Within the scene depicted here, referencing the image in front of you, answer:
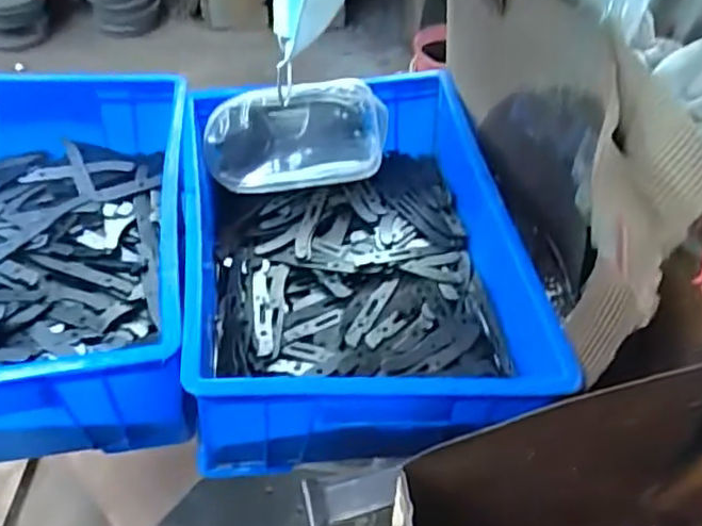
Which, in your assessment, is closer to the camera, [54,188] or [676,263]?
[676,263]

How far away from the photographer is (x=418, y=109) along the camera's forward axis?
0.780 metres

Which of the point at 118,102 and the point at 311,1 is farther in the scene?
the point at 118,102

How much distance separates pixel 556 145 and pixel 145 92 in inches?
17.96

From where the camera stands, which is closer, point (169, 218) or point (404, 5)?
point (169, 218)

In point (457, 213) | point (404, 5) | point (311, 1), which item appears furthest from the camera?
point (404, 5)

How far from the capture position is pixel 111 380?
0.504 metres

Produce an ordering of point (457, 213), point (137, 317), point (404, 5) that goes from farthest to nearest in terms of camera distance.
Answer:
1. point (404, 5)
2. point (457, 213)
3. point (137, 317)

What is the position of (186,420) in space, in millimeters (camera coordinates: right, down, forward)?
(-138, 132, 562)

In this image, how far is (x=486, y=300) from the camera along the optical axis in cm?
65.4

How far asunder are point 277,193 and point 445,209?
18.9 cm

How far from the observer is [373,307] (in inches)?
25.23

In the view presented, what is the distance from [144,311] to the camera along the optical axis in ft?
2.146

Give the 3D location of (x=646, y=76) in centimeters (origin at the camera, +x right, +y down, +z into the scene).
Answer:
(20.1, -12.7, 45.0)

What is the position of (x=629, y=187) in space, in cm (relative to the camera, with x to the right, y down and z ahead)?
(18.1, -4.9, 43.2)

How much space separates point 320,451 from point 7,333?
297 millimetres

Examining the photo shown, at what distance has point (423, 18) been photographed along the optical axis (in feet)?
6.647

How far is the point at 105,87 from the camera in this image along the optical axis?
74.2 centimetres

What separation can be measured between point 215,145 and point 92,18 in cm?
158.9

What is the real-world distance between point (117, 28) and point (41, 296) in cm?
166.5

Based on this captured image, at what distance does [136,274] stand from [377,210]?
0.262m

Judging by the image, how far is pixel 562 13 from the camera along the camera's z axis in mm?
540

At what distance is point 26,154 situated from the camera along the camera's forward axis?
2.527 ft
